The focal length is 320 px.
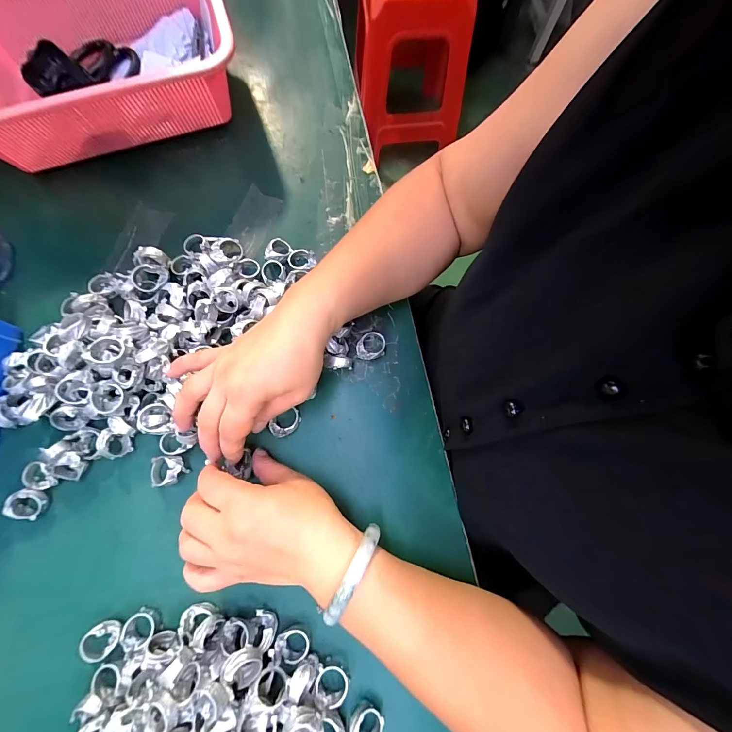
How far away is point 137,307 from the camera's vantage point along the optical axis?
313mm

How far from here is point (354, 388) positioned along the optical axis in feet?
1.036

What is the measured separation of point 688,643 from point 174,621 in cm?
33.5

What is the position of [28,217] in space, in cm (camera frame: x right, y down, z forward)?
(-36.9, -16.2, 35.4)

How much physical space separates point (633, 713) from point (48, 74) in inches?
28.54

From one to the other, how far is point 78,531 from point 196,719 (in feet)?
0.590

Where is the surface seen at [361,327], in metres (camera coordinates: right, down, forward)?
(-0.004, -0.039, 0.327)

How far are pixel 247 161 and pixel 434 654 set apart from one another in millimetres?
491

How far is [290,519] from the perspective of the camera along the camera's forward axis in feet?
0.715

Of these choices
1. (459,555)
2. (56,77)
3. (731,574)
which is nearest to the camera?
(731,574)

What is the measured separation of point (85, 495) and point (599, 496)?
39.6 cm

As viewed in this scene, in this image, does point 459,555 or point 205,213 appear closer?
point 459,555

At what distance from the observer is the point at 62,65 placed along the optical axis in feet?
1.150

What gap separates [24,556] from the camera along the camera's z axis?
28.1cm

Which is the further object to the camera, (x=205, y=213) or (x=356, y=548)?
(x=205, y=213)

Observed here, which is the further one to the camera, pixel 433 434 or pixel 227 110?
pixel 227 110

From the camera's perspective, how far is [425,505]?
0.936ft

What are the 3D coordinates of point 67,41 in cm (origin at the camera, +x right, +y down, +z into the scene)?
(-36.9, -40.1, 40.0)

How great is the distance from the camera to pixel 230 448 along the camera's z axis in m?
0.247

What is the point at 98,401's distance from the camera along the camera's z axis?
11.06 inches

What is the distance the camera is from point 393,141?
1171mm

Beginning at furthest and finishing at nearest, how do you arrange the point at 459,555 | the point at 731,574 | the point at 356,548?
the point at 459,555
the point at 356,548
the point at 731,574

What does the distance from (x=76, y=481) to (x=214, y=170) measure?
13.76 inches
